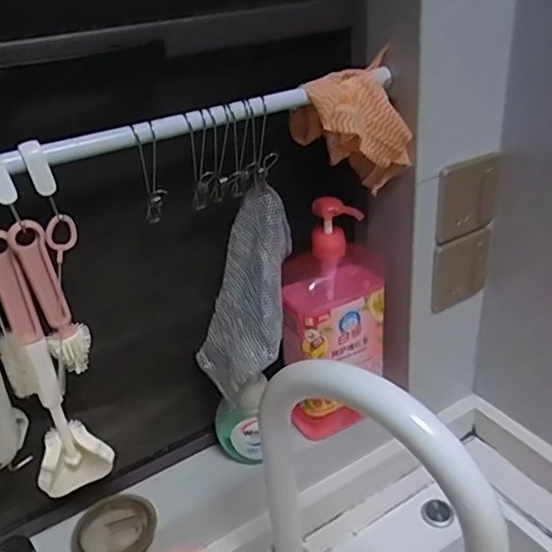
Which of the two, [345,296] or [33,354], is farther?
[345,296]

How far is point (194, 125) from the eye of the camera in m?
0.46

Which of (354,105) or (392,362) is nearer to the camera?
(354,105)

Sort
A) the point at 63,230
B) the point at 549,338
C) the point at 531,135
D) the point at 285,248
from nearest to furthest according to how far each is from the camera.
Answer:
the point at 63,230 → the point at 285,248 → the point at 531,135 → the point at 549,338

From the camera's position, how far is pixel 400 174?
23.03 inches

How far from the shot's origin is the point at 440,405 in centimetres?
91.6

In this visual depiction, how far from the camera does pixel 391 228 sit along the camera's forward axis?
2.100ft

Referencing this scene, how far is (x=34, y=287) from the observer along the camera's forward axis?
43.1 centimetres

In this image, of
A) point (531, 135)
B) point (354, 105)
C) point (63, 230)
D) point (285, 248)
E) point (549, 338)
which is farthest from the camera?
point (549, 338)

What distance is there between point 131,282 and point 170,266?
0.04m

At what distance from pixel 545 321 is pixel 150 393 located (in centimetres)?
50.8

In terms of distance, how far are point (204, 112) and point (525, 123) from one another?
0.39m

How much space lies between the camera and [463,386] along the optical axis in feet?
2.85

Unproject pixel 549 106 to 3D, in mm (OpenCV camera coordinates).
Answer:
(282, -174, 572)

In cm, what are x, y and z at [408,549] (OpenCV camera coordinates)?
(15.1, 31.3, 63.5)

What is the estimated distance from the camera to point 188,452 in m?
0.64

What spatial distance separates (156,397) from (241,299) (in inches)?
6.18

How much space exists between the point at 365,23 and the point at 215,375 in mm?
398

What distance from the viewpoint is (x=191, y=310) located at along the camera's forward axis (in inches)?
23.68

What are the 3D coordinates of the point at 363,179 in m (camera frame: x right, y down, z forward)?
(0.093, -0.104, 0.594)

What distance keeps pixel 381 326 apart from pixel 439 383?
0.34m

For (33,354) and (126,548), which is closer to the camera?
(33,354)

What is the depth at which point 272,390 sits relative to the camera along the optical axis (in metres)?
0.43
